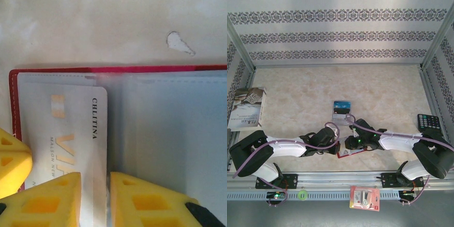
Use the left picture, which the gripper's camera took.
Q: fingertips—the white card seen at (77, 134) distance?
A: 0.023 m
